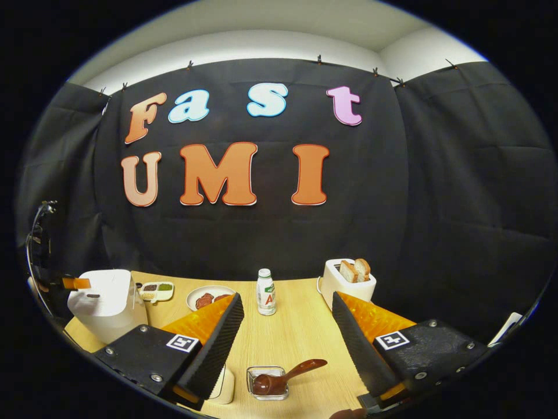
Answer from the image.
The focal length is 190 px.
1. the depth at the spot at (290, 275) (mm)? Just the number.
839
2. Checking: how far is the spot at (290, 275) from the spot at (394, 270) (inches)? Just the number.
24.4
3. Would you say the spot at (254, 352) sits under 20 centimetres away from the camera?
Nope
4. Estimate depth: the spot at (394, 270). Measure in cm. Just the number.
86.9
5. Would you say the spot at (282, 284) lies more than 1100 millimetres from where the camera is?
Nope
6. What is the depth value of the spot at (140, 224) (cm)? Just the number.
79.8
